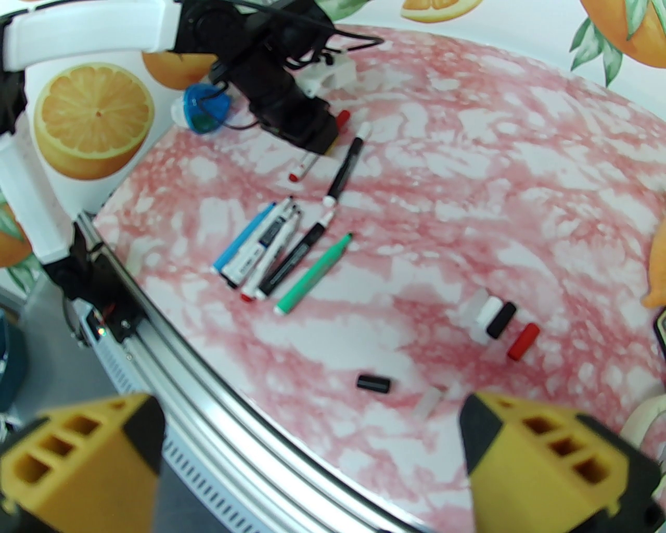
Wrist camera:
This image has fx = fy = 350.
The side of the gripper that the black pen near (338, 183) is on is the right.
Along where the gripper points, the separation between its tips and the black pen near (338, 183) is 14 inches.
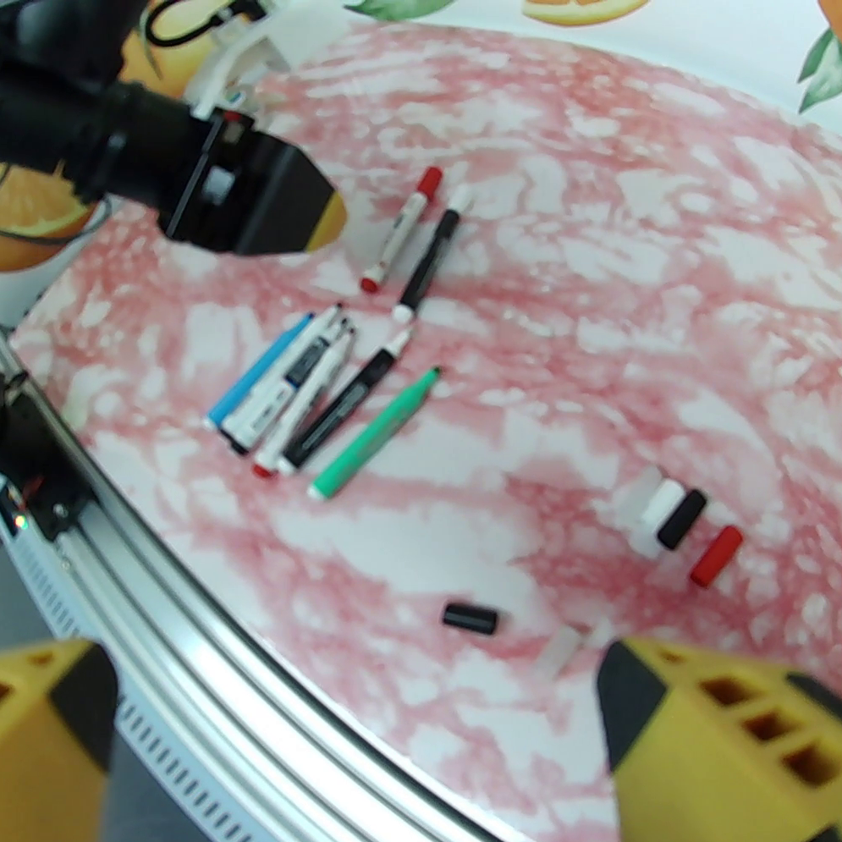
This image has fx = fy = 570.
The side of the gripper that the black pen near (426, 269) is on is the right.
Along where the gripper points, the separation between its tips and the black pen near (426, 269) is 14 inches.
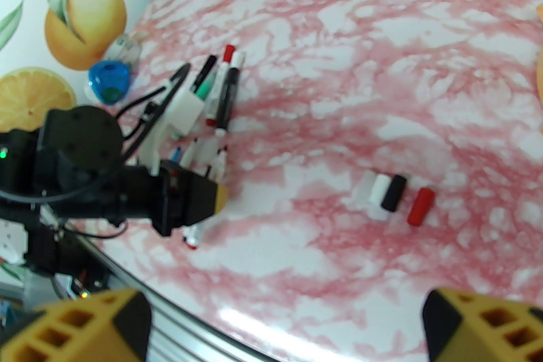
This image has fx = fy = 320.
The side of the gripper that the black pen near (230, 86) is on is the left.
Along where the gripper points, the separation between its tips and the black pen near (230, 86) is 16 inches.
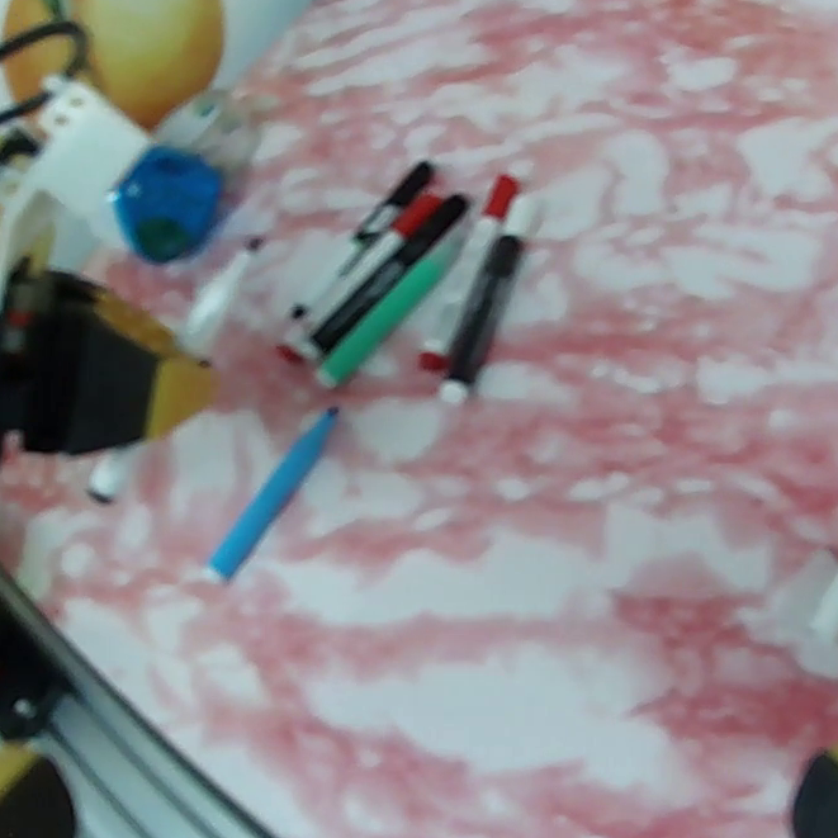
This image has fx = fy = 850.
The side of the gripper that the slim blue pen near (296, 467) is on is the left.
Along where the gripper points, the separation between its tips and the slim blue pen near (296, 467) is 14 inches.
